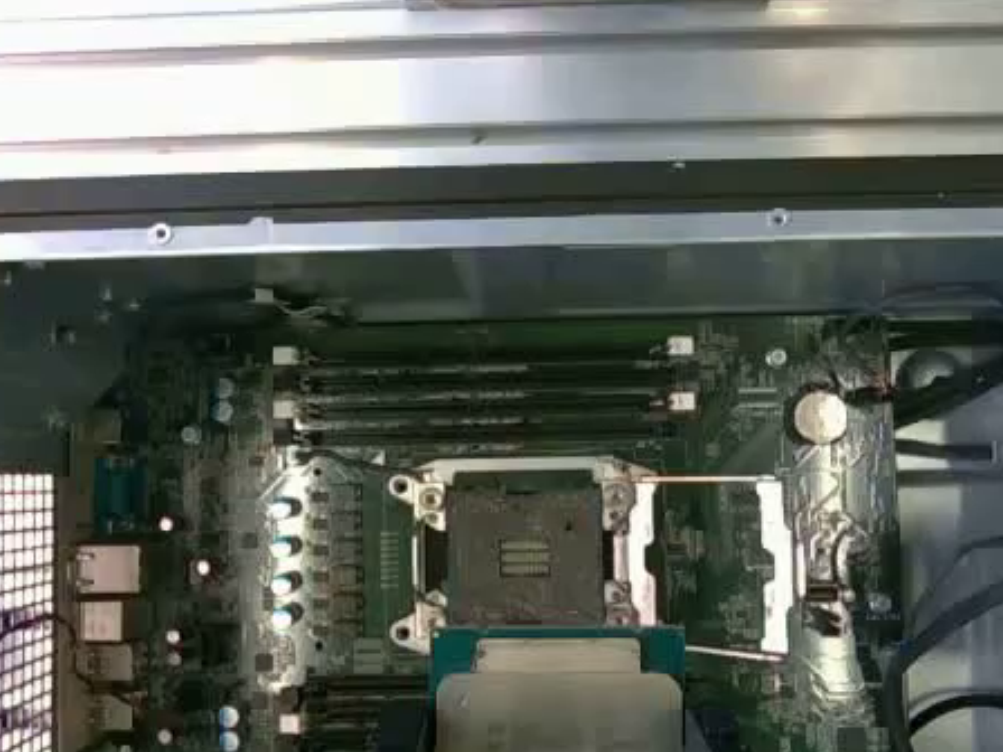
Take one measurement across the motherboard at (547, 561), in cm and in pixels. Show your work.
Physical size ≈ 30.1 cm
Opposite edges: (76, 573), (896, 553)
Size in pixels = √((896 − 76)² + (573 − 553)²) = 820 px
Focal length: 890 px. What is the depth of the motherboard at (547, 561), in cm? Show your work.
Distance from the camera = focal length × physical size ÷ size in pixels = 890 × 30.1 ÷ 820 = 32.7 cm
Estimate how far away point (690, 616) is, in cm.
33.6
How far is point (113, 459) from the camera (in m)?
0.341
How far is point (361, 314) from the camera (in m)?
0.346
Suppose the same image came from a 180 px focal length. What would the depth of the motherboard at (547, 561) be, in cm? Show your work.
Distance from the camera = focal length × physical size ÷ size in pixels = 180 × 30.1 ÷ 820 = 6.6 cm
